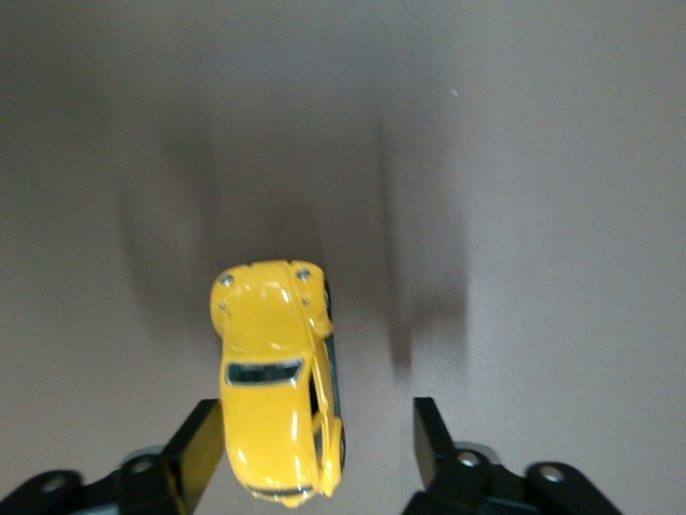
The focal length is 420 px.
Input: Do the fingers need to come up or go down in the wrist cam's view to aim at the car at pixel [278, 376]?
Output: up
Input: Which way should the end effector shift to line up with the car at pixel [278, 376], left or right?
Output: left
